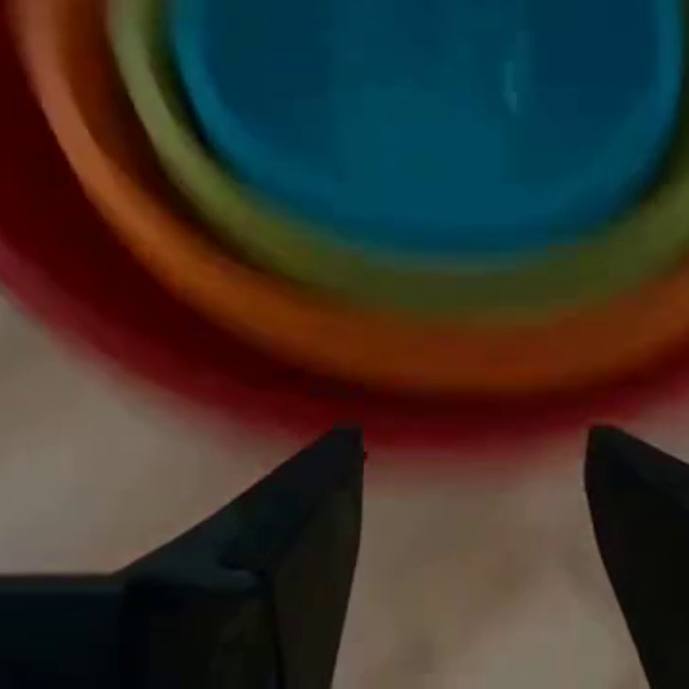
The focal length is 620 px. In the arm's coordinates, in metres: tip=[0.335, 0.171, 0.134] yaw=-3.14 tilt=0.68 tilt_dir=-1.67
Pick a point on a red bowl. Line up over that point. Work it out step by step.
Red bowl: pixel (18, 211)
Spot straight below the gripper: (428, 512)
Offset right in the image: about -0.105 m
Offset up in the image: about 0.060 m
Image right, in the arm's axes = (cos(yaw), sin(yaw)) = (cos(-3.14), sin(-3.14)) = (-1.000, -0.002)
Image up, in the arm's axes = (-sin(yaw), cos(yaw)) = (0.002, -1.000)
Move = offset right * image right + offset up * image up = -0.105 * (-1.000, -0.002) + 0.060 * (0.002, -1.000) = (0.105, -0.060) m
New position = tip + move = (0.335, 0.171) + (0.105, -0.060) = (0.440, 0.111) m
Distance to move = sqrt(0.105^2 + (-0.060)^2) = 0.121 m
Lined up before moving (within 0.02 m)? 0.121 >= 0.02, so no
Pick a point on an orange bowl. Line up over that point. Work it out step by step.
Orange bowl: pixel (393, 353)
Spot straight below the gripper: (428, 512)
Offset right in the image: about -0.016 m
Offset up in the image: about 0.030 m
Image right, in the arm's axes = (cos(yaw), sin(yaw)) = (cos(-3.14), sin(-3.14)) = (-1.000, -0.002)
Image up, in the arm's axes = (-sin(yaw), cos(yaw)) = (0.002, -1.000)
Move = offset right * image right + offset up * image up = -0.016 * (-1.000, -0.002) + 0.030 * (0.002, -1.000) = (0.016, -0.030) m
New position = tip + move = (0.335, 0.171) + (0.016, -0.030) = (0.351, 0.141) m
Distance to move = sqrt(0.016^2 + (-0.030)^2) = 0.034 m
Lined up before moving (within 0.02 m)? 0.034 >= 0.02, so no
